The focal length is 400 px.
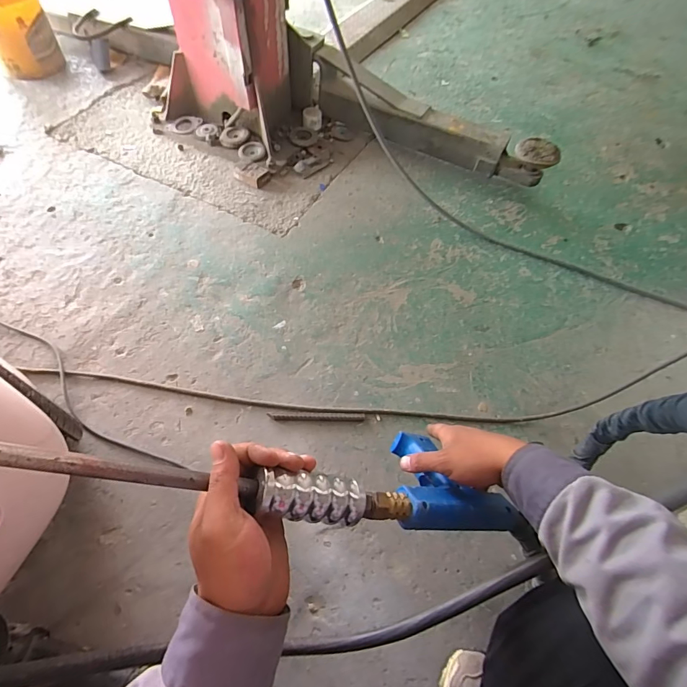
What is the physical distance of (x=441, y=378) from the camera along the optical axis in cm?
92.9

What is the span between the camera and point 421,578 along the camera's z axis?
707 mm

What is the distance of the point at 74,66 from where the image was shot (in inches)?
61.27

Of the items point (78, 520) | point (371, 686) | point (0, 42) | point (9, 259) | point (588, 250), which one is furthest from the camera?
point (0, 42)

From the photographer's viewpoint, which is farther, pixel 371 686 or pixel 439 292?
pixel 439 292

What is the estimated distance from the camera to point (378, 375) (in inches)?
36.50

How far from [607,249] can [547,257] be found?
231 millimetres

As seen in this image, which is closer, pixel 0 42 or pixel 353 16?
pixel 0 42

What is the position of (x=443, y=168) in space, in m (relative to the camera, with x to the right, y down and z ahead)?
(0.342, -0.595, 1.376)

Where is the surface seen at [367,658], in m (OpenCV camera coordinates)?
(0.038, 0.505, 0.647)

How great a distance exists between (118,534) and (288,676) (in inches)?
14.66

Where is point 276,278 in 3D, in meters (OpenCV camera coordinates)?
(-0.175, -0.170, 1.057)

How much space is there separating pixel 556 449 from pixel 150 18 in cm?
223.0

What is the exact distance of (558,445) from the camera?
857 mm

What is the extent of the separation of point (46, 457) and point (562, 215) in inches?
56.13

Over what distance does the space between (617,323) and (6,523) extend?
1.291 meters

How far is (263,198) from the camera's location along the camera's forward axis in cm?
122.5

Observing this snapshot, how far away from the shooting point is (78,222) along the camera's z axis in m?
1.136

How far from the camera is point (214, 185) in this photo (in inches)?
49.04

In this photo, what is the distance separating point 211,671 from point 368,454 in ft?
1.901

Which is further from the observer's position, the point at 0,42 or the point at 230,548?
the point at 0,42

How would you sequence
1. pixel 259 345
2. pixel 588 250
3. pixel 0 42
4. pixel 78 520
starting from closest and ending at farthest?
pixel 78 520 → pixel 259 345 → pixel 588 250 → pixel 0 42

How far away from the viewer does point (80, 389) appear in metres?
0.853
